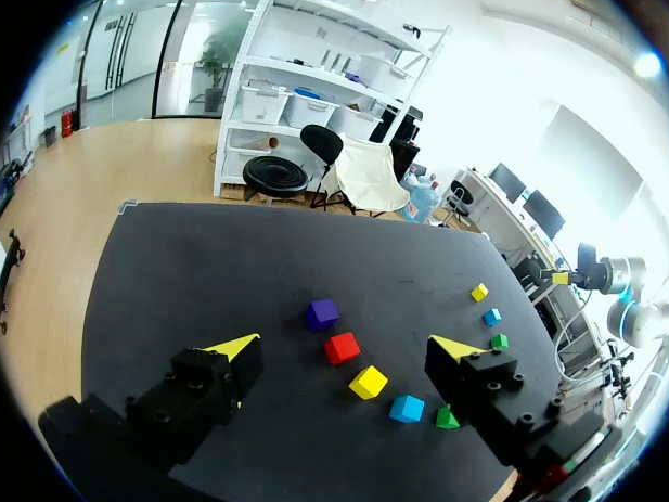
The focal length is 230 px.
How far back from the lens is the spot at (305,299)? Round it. It's about 32 cm away.
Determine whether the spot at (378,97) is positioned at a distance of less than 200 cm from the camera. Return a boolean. True
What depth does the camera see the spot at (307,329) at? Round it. About 29 cm.
